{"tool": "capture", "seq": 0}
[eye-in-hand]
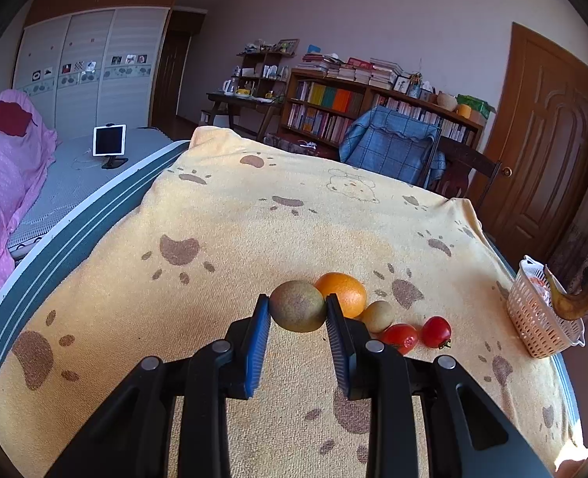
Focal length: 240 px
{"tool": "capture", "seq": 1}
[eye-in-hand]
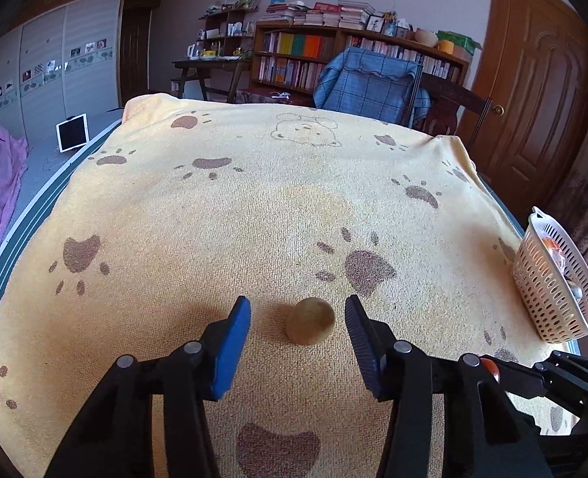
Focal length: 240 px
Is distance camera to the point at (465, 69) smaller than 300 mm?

No

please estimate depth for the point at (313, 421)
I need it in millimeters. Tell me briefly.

The point at (313, 421) sits 99 mm from the camera.

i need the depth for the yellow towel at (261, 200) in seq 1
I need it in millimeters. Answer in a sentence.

The distance between the lens and the yellow towel at (261, 200) in seq 1 is 198 mm.

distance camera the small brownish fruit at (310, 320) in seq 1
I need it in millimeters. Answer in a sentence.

The photo places the small brownish fruit at (310, 320) in seq 1 at a depth of 120 mm.

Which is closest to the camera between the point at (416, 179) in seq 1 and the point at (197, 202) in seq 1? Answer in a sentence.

Between the point at (416, 179) in seq 1 and the point at (197, 202) in seq 1, the one more in the foreground is the point at (197, 202) in seq 1.

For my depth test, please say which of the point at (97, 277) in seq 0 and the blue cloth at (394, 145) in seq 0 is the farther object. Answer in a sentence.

Checking the point at (97, 277) in seq 0 against the blue cloth at (394, 145) in seq 0, the farther from the camera turns out to be the blue cloth at (394, 145) in seq 0.

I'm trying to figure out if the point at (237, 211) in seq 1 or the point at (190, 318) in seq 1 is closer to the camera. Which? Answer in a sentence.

Between the point at (237, 211) in seq 1 and the point at (190, 318) in seq 1, the one closer to the camera is the point at (190, 318) in seq 1.

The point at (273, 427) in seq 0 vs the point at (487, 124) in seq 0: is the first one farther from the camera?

No

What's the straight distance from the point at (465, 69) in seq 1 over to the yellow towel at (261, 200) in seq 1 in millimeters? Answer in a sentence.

distance from the point at (465, 69) in seq 1 to the yellow towel at (261, 200) in seq 1 is roughly 1368 mm

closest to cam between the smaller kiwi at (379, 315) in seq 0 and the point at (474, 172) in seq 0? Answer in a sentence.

Of the smaller kiwi at (379, 315) in seq 0 and the point at (474, 172) in seq 0, the lower depth value goes to the smaller kiwi at (379, 315) in seq 0.

